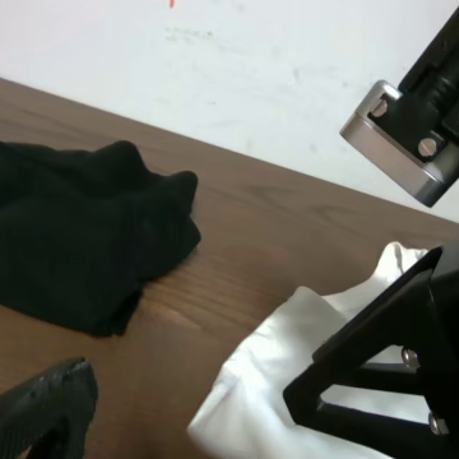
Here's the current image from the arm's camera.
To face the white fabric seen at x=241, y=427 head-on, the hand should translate 3.0 centimeters to the left and 15.0 centimeters down.
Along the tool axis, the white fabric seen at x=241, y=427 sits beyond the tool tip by 10.5 centimeters.
